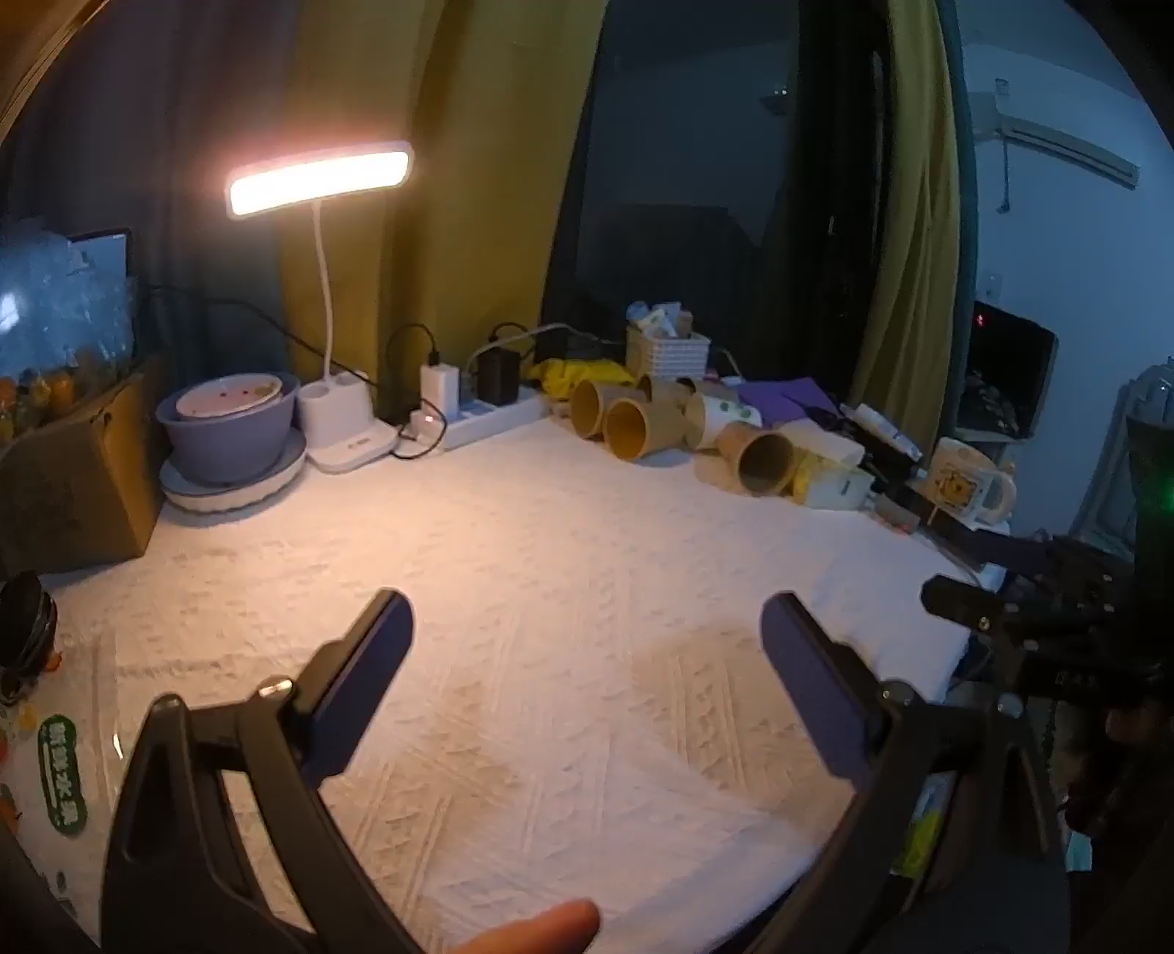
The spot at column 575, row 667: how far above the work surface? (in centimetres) 0.0
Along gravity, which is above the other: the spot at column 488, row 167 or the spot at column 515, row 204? spot at column 488, row 167
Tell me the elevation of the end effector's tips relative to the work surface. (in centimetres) 12.7
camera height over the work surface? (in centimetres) 21.9
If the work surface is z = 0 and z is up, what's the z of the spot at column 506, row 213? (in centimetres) 26.6
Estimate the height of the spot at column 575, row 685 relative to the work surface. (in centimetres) 0.0
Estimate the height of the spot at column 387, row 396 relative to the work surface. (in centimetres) 4.3
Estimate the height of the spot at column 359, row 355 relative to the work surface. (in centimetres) 9.9
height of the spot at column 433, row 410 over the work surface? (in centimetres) 3.4
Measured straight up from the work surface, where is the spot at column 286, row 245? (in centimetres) 23.4
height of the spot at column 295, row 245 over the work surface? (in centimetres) 23.2
